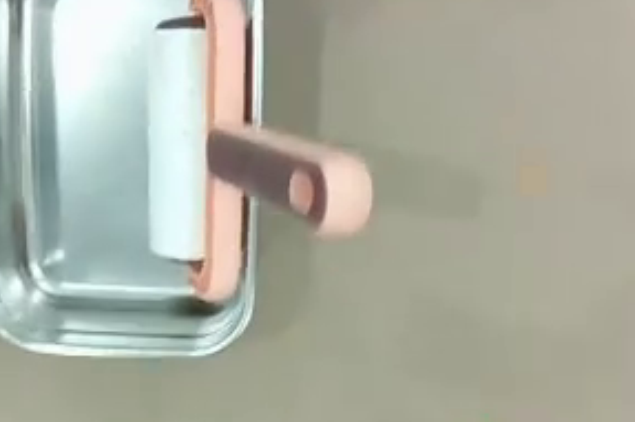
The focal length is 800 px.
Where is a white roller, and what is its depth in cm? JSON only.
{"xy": [180, 49], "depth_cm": 32.7}
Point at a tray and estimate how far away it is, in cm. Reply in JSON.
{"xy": [63, 5], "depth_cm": 37.0}
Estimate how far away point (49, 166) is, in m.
0.390
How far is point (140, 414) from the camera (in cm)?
41.8
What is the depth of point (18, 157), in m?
0.380
